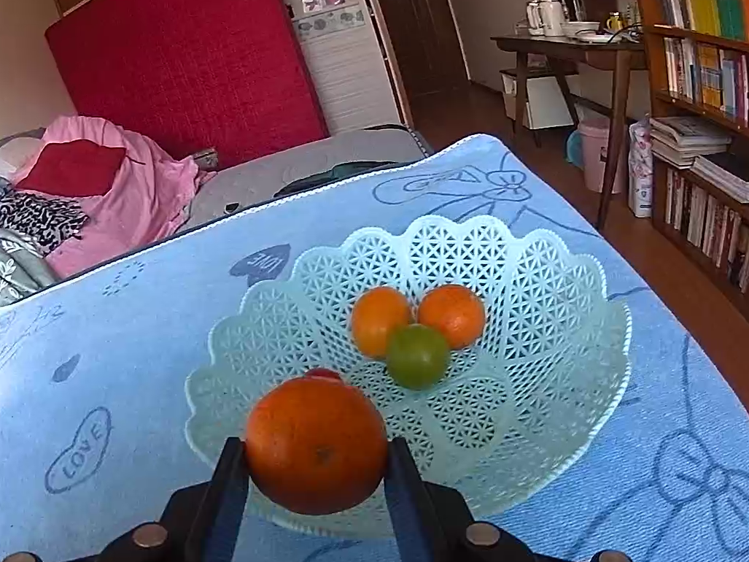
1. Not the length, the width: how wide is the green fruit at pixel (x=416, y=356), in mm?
It measures about 34 mm.
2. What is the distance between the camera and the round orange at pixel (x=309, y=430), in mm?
Close to 109 mm.
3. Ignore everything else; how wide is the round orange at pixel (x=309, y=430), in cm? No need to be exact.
4 cm, roughly.
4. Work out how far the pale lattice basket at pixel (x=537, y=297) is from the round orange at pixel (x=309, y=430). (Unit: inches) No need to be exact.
roughly 7 in
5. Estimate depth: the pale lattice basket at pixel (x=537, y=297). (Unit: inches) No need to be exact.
9 in or so.
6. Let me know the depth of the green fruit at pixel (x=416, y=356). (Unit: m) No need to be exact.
Close to 0.22 m.
